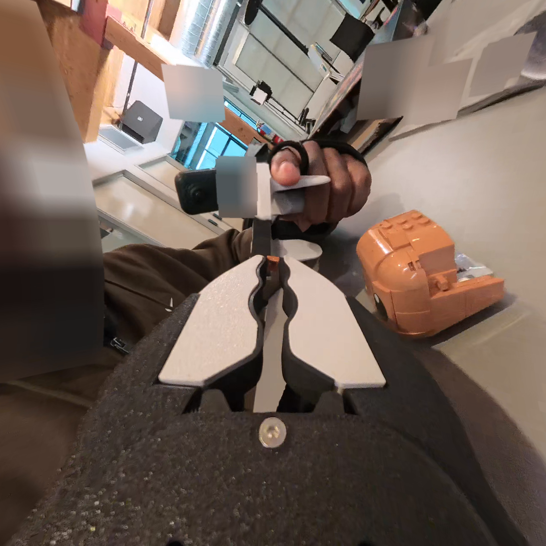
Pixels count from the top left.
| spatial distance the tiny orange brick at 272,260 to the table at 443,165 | 20.4 cm |
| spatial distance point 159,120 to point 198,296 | 475.5 cm |
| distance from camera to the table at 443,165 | 21.8 cm |
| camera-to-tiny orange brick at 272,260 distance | 13.8 cm |
